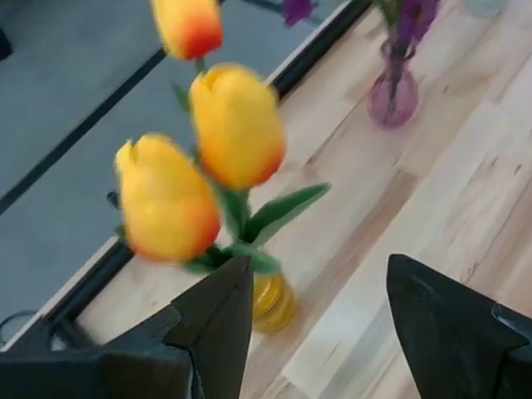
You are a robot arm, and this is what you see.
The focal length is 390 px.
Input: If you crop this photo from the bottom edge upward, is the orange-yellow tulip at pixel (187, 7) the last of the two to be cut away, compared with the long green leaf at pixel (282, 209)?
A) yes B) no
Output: A)
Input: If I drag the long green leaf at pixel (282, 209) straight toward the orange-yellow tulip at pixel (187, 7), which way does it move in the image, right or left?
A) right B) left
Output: B)
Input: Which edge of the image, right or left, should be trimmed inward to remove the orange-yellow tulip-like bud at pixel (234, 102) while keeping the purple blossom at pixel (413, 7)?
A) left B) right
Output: A)
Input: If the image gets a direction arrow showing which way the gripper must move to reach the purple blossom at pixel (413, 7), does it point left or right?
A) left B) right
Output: B)
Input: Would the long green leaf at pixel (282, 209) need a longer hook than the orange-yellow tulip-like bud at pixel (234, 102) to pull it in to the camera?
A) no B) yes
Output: B)
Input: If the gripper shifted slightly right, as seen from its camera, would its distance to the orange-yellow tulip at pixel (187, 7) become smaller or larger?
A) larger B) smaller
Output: A)
